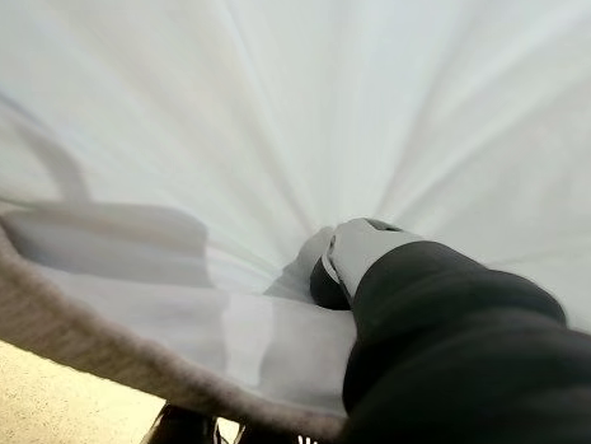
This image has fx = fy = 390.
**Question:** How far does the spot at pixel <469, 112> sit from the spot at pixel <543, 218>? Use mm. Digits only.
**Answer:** 61

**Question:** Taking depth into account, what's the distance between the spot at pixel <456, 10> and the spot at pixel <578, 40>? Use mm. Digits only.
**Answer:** 57

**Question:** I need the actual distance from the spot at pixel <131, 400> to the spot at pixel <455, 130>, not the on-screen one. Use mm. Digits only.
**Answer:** 374

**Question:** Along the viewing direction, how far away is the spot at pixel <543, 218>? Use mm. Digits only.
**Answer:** 179

